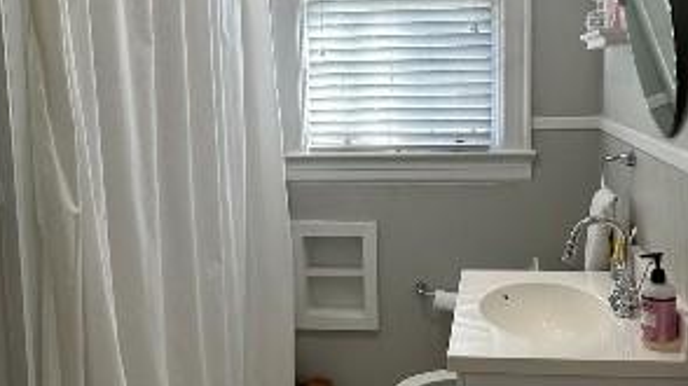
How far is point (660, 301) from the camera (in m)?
1.535
